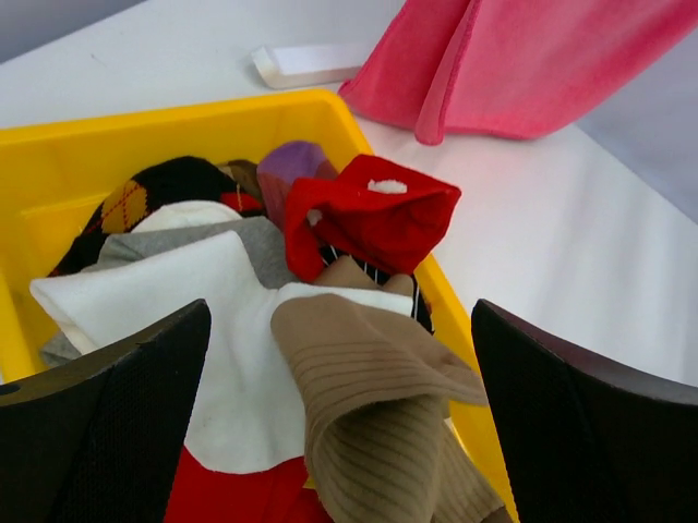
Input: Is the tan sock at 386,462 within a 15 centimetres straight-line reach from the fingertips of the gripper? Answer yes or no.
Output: Yes.
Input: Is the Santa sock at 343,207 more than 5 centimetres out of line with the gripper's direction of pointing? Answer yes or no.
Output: No.
